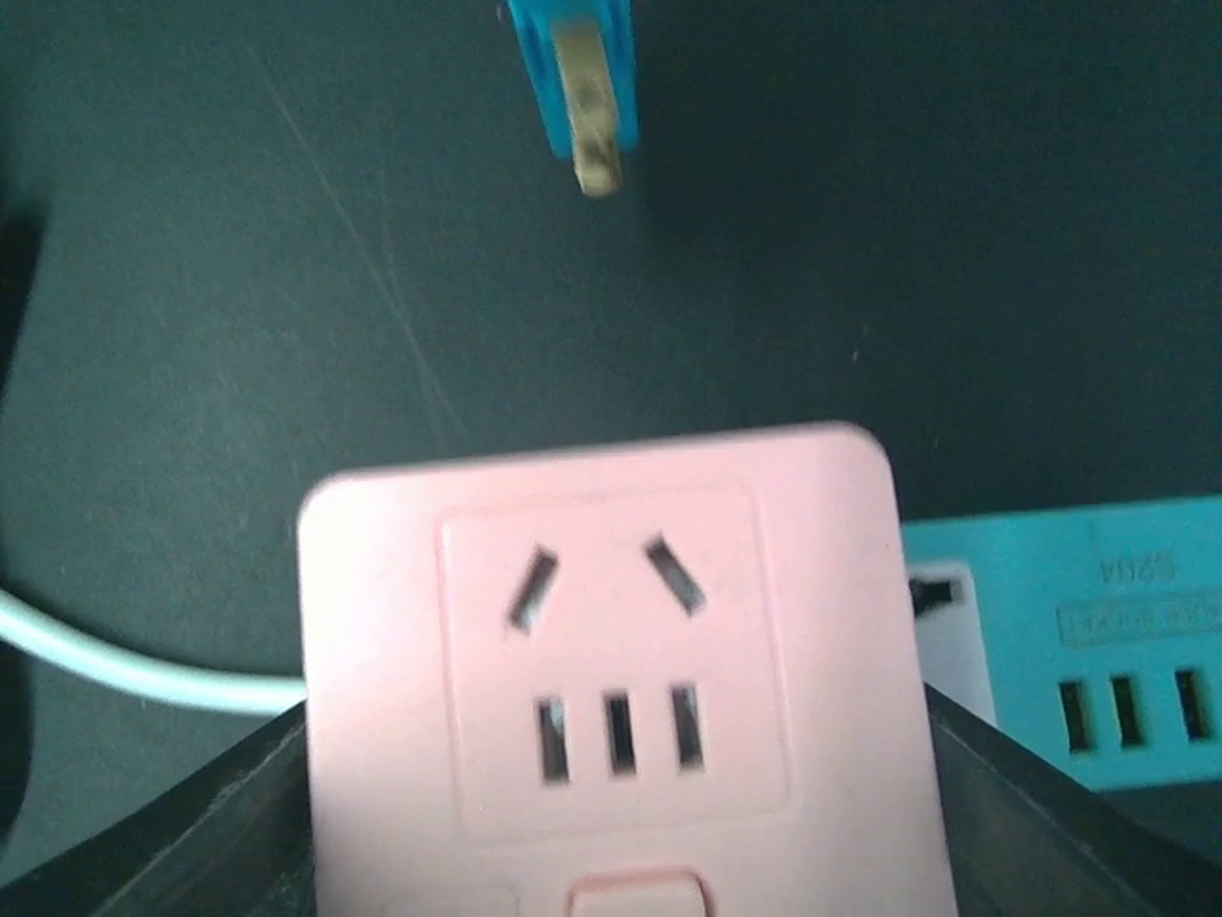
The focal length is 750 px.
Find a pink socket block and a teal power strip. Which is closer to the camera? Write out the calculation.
Pink socket block: pixel (613, 679), depth ~ 7.0 cm
Teal power strip: pixel (1096, 600), depth ~ 13.3 cm
Compare the depths: 7.0 < 13.3
Answer: pink socket block
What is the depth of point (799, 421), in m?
0.17
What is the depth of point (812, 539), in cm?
7.3
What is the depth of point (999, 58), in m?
0.19
